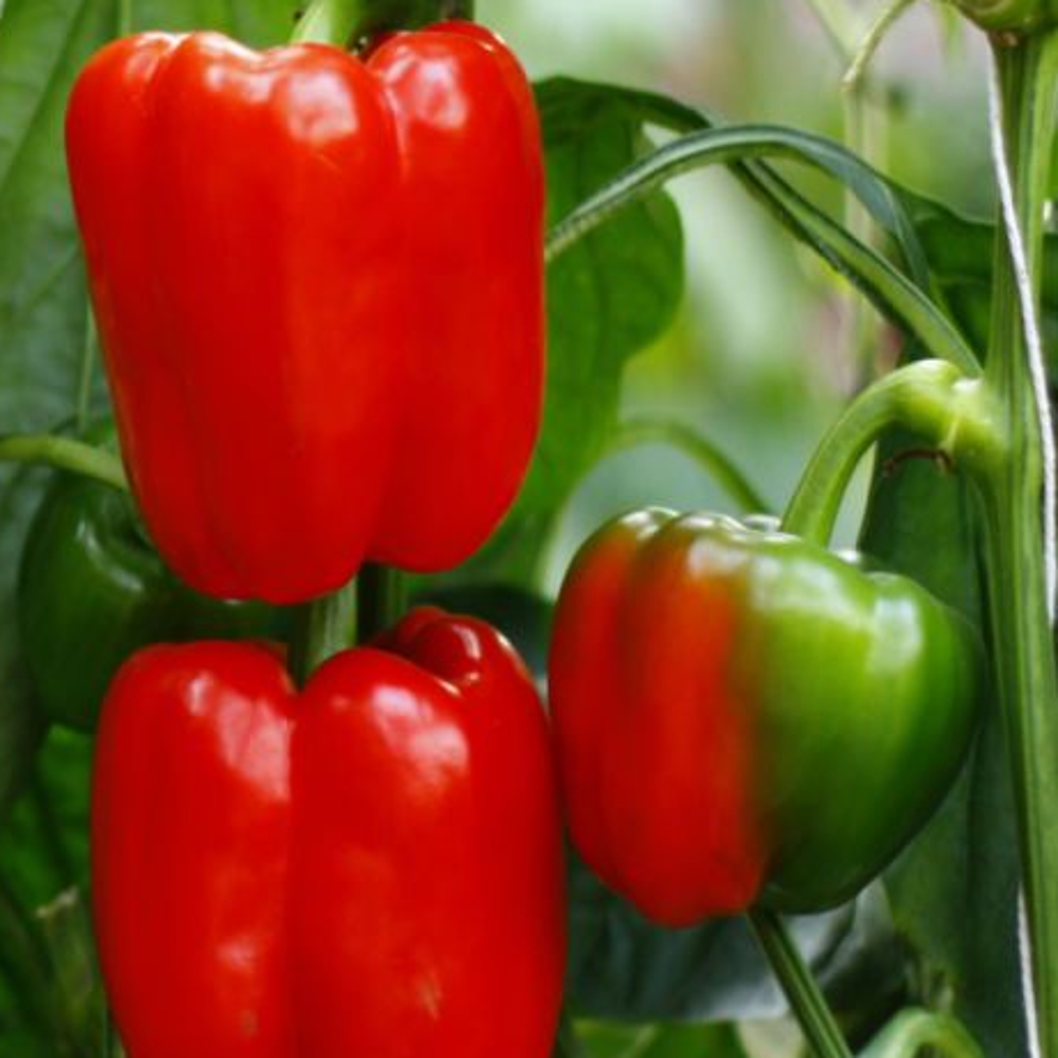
Input: Quick one: is the red and green bell pepper seen at (747, 717) under 10 centimeters wide?
A. Yes
B. No
Output: A
Input: How far off is the red and green bell pepper seen at (747, 717) from whoever took this picture?
A. 42 centimeters
B. 76 centimeters
Output: B
